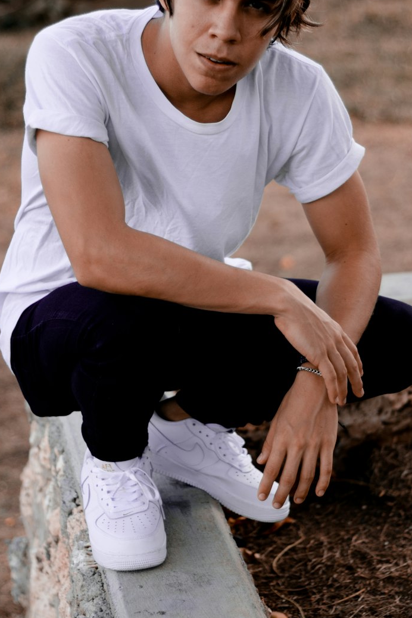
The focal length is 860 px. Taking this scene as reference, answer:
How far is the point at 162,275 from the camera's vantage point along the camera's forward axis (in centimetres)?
149

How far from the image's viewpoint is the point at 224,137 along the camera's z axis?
1.64 meters

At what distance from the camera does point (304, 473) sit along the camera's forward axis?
5.22 feet

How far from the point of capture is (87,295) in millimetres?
1565

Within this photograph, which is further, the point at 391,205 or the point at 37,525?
the point at 391,205

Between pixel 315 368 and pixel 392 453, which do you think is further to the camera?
pixel 392 453

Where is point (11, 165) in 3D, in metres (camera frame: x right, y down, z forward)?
(-1.24, -0.91, 5.42)

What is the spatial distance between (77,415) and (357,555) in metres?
0.70

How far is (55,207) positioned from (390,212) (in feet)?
11.4

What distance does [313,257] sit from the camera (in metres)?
4.30

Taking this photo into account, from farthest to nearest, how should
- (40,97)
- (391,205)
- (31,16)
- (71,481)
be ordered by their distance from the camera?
(31,16) → (391,205) → (71,481) → (40,97)

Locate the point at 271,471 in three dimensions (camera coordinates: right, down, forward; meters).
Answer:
(0.12, 0.29, 1.57)

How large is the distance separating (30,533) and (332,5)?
6141mm

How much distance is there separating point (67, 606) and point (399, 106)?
192 inches

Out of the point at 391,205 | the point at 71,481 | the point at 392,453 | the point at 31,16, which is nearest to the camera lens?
the point at 71,481

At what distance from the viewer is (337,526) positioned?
6.77ft

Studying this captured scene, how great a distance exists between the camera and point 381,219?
4.63 m

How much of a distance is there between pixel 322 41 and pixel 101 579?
231 inches

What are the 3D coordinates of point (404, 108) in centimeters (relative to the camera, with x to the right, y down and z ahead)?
(137, -138, 587)

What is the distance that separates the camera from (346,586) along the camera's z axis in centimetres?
185

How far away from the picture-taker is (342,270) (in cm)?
174

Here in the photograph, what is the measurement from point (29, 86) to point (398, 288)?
1.20m
